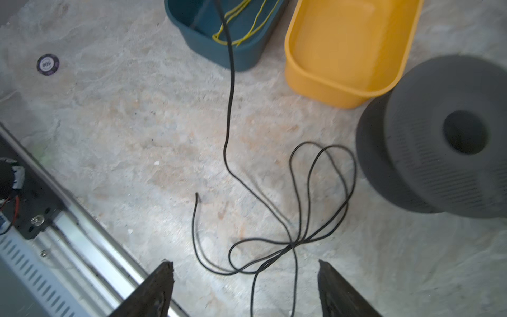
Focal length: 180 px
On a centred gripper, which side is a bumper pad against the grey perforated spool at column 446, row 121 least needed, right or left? left
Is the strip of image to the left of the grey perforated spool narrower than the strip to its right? no
